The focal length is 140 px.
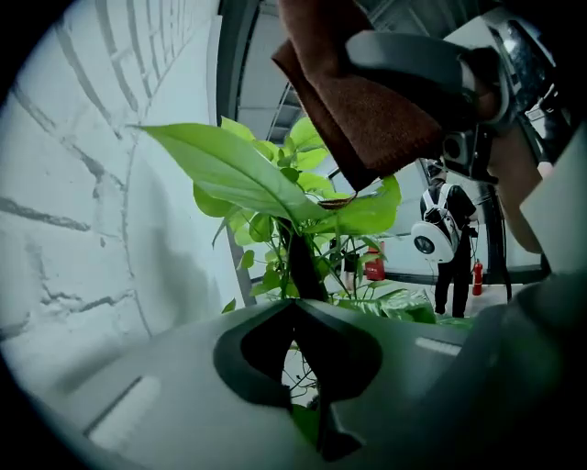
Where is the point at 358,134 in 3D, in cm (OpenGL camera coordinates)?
(4.0, 6.1, -7.2)

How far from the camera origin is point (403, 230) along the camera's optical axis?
2.071m

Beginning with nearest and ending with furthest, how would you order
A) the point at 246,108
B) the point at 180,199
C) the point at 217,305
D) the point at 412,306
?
the point at 412,306, the point at 180,199, the point at 217,305, the point at 246,108

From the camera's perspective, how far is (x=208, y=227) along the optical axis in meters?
0.694

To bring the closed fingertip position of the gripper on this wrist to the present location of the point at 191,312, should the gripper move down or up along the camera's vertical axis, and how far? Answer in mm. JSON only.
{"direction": "down", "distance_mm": 125}

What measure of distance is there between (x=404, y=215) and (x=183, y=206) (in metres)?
2.777

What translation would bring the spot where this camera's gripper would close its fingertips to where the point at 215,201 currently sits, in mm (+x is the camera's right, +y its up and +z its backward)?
(-188, 124, -181)

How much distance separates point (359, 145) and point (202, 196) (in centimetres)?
29.8

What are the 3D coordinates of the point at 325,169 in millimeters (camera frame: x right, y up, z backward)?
(836, 1687, -3486)

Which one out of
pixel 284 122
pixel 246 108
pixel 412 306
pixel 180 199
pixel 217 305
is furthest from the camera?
pixel 284 122

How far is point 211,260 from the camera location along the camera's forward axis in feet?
1.972

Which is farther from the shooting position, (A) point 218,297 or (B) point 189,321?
(A) point 218,297

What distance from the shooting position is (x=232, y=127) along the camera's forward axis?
0.935 ft

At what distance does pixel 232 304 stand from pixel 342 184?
3.386 m

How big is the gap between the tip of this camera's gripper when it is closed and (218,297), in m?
0.600

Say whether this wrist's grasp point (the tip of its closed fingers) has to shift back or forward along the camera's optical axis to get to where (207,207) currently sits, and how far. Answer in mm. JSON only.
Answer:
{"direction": "forward", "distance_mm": 177}

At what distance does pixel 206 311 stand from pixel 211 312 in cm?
4.8

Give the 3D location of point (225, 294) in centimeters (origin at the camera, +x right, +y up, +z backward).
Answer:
(-40.2, -36.4, -72.0)

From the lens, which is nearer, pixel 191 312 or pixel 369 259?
pixel 191 312

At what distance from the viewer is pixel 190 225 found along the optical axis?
0.383m

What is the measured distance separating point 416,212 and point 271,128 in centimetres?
275.3

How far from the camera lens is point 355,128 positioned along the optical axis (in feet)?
0.227

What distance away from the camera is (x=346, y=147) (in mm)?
87

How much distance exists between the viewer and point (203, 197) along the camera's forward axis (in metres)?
0.261

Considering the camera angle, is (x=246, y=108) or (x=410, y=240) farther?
(x=410, y=240)

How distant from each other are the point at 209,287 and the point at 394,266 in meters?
2.982

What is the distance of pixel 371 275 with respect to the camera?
2.547 metres
